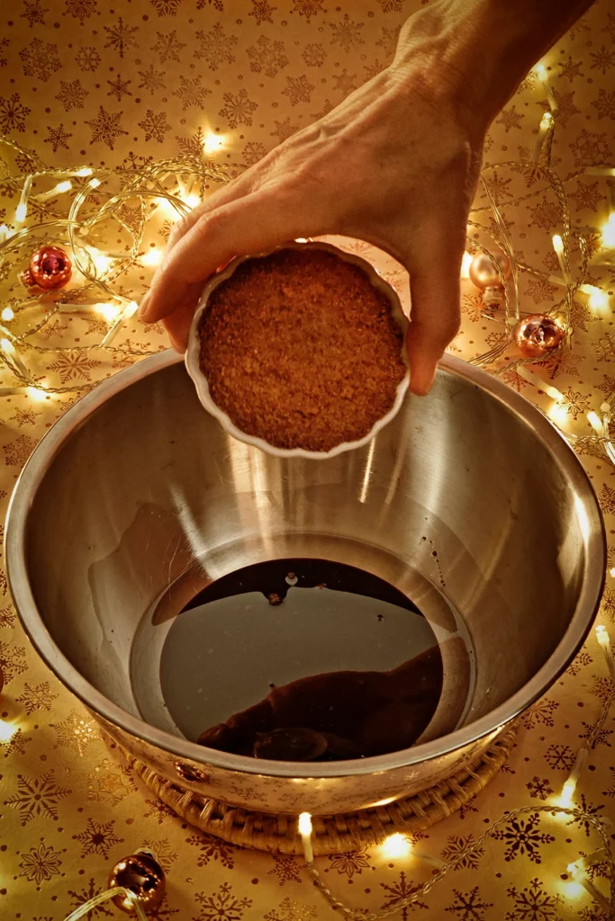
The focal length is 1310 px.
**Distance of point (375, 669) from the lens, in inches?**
24.8 in from the camera.

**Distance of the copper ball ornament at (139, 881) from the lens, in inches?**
21.3 in from the camera.

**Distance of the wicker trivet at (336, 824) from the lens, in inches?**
22.3 in from the camera.

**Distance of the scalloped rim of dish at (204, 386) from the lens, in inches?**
23.0 in from the camera.

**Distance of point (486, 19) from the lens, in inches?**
22.3 in from the camera.

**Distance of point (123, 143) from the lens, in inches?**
33.5 in from the camera.

